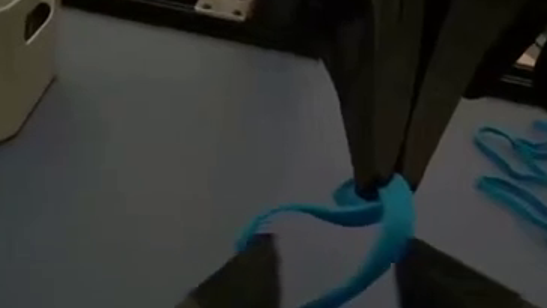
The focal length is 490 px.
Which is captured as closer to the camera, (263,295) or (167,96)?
(263,295)

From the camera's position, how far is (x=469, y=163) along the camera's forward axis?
379 millimetres

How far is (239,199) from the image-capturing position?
0.29 m

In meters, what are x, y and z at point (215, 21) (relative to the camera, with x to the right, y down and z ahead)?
(-0.056, -0.129, 0.486)

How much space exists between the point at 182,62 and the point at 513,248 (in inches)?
11.77

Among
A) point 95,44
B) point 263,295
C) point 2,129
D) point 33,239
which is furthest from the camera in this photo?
point 95,44

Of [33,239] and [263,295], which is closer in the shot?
[263,295]

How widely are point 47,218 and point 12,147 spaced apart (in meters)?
0.07

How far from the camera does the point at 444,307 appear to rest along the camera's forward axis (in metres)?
0.08

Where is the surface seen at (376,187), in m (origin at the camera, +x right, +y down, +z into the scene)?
(0.023, 0.008, 0.110)

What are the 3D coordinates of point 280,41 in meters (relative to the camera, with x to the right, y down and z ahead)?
(0.007, -0.112, 0.491)

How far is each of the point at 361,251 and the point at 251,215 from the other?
0.216ft

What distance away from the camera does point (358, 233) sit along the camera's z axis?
28.3 centimetres

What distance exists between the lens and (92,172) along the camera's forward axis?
287mm

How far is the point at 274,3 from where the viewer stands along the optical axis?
0.48 meters

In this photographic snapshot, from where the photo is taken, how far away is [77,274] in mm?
225

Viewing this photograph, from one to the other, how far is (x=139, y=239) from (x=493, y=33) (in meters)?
0.19

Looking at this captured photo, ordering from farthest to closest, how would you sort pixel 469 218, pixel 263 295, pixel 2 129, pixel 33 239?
1. pixel 469 218
2. pixel 2 129
3. pixel 33 239
4. pixel 263 295

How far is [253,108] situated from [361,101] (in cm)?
27.2

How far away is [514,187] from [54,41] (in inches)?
13.62

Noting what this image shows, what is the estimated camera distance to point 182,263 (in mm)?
241

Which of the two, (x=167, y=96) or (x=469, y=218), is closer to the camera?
(x=469, y=218)

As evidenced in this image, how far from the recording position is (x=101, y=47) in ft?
1.39
